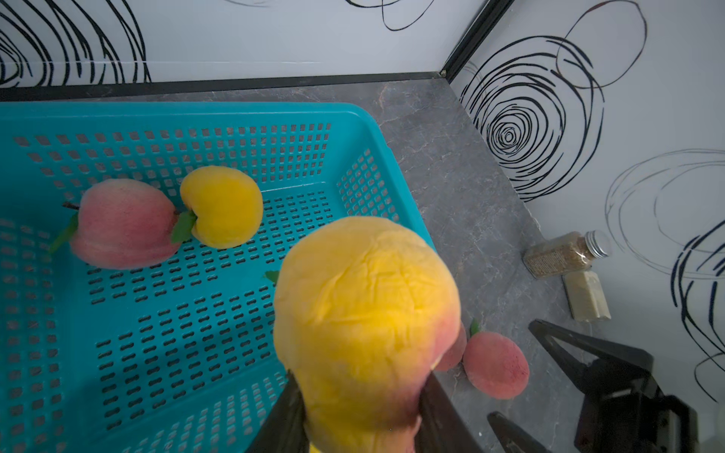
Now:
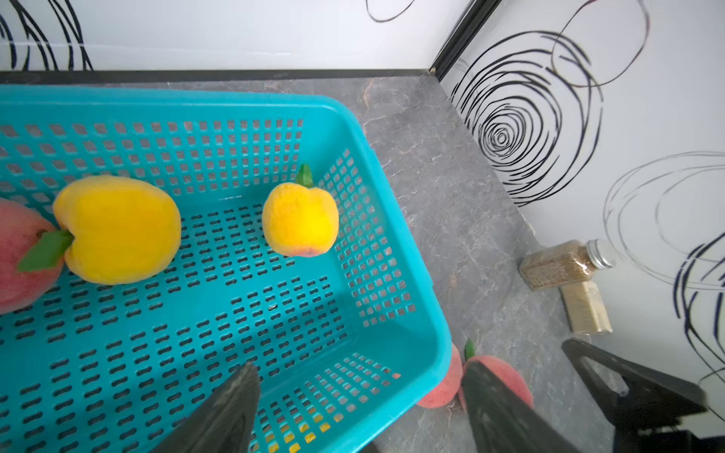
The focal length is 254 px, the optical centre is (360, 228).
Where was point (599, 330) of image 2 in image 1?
[598, 316]
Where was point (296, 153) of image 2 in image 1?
[323, 152]
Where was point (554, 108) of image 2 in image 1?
[558, 108]
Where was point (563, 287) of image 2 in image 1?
[565, 277]
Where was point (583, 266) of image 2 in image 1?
[582, 255]
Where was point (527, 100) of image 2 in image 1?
[533, 101]
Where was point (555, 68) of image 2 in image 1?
[559, 71]
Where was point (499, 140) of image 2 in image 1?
[506, 139]
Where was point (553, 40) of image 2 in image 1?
[558, 44]
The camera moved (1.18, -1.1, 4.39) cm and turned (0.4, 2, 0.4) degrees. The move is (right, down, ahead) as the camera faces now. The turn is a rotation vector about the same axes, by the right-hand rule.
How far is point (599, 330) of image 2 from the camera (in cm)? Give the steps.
In image 1: (598, 316)
Lens distortion: small
With the camera's turn undone = (598, 316) rotated by (-0.4, -2, -0.4) degrees = (583, 314)
Shift in x = 583 - 599 = -16 px
Pixels from centre = 583 - 360 = 223 px
Depth = (focal length × move right - pixels from centre × move ahead) / shift = (254 × 1.18 - 223 × 4.39) / (-16) = (299.72 - 978.97) / (-16) = -679.25 / (-16) = 42.5 cm
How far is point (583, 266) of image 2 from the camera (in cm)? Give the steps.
In image 1: (582, 255)
Lens distortion: small
With the camera's turn undone = (582, 255) rotated by (-0.4, -2, -0.4) degrees = (567, 255)
Shift in x = 567 - 583 = -16 px
Pixels from centre = 567 - 360 = 207 px
Depth = (focal length × move right - pixels from centre × move ahead) / shift = (254 × 1.18 - 207 × 4.39) / (-16) = (299.72 - 908.73) / (-16) = -609.01 / (-16) = 38.1 cm
